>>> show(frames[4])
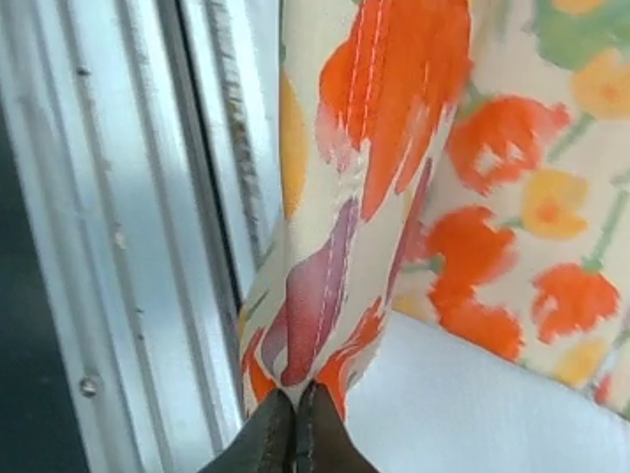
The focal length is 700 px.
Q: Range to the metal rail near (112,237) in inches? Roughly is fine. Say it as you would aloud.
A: thirteen inches
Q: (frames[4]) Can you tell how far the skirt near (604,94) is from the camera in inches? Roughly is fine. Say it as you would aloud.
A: eleven inches
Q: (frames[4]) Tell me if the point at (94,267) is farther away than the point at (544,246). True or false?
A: true
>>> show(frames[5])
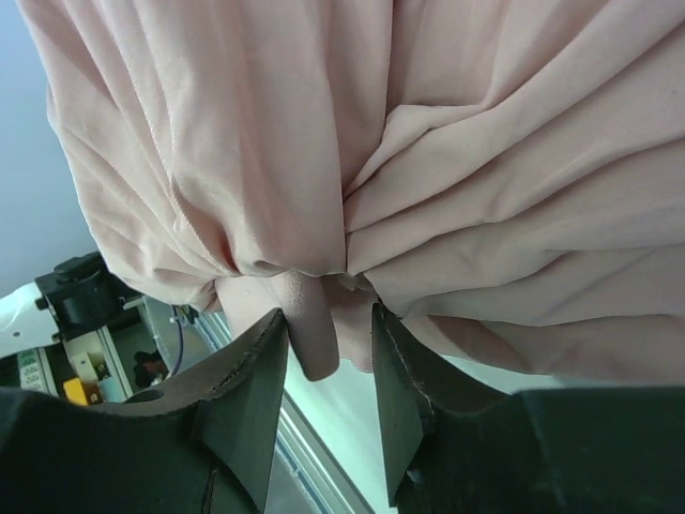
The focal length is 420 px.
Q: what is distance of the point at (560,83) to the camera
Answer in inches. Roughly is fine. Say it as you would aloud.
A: three inches
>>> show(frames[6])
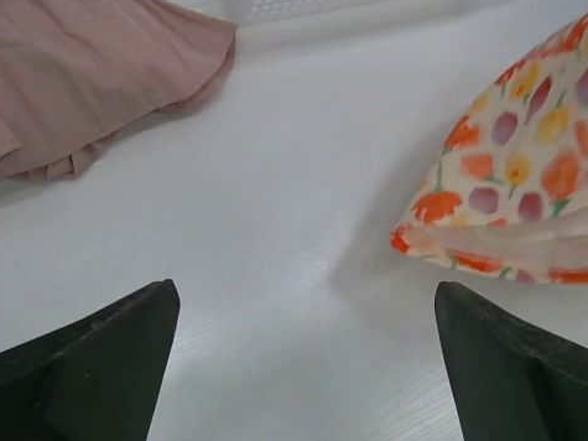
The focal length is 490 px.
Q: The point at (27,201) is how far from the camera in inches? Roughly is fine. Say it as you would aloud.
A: fifteen inches
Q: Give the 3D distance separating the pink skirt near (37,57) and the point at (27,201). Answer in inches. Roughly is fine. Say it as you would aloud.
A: four inches
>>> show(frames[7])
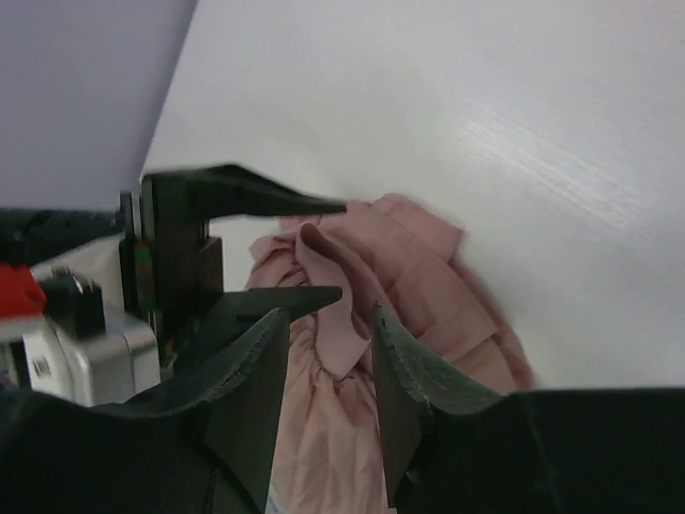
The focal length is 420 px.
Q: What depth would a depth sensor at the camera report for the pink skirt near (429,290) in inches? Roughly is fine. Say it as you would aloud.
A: thirteen inches
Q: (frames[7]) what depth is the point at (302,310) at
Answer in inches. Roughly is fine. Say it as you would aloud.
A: ten inches
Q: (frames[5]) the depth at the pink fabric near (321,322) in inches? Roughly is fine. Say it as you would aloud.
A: six inches
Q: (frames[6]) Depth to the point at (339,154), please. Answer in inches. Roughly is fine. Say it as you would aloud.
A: seventeen inches
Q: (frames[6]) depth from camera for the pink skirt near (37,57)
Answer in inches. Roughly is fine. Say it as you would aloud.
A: thirteen inches
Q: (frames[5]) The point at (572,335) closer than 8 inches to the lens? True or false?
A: true
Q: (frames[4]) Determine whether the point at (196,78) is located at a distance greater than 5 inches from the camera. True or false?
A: true
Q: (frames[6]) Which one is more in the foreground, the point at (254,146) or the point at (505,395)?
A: the point at (505,395)
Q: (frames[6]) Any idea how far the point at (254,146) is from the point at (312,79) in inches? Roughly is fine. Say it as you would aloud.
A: four inches
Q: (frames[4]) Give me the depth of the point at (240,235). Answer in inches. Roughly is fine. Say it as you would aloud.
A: thirteen inches
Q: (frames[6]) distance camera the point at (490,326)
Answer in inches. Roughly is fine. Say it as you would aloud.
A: four inches
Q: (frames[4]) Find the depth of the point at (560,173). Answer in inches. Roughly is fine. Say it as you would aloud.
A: eleven inches
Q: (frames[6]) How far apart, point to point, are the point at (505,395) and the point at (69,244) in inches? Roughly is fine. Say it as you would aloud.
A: fourteen inches
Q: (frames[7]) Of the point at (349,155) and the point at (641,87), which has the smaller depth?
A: the point at (641,87)
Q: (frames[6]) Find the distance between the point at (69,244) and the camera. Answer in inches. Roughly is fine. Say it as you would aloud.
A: fifteen inches
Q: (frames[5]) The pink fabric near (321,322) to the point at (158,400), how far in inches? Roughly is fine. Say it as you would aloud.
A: three inches
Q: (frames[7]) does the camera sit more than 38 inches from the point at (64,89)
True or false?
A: false
